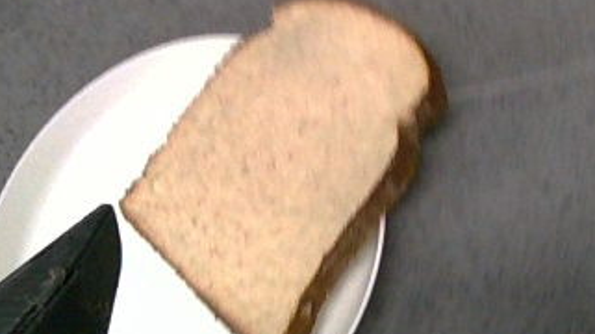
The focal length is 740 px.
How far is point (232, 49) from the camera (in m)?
0.331
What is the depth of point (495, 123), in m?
0.313
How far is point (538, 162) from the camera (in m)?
0.299
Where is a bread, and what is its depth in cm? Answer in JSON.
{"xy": [284, 162], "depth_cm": 29.8}
